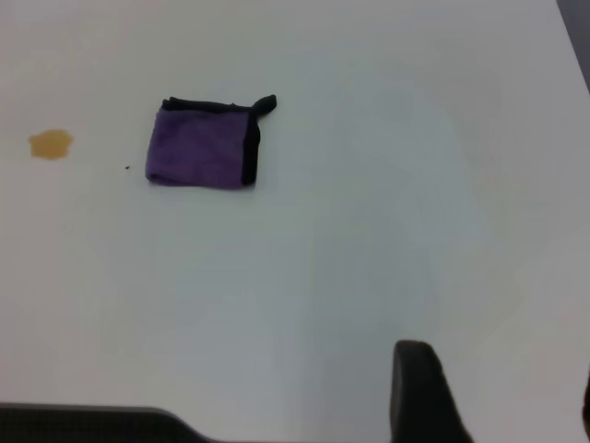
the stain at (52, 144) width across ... 42 mm
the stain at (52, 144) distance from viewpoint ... 597 mm
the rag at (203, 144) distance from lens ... 582 mm
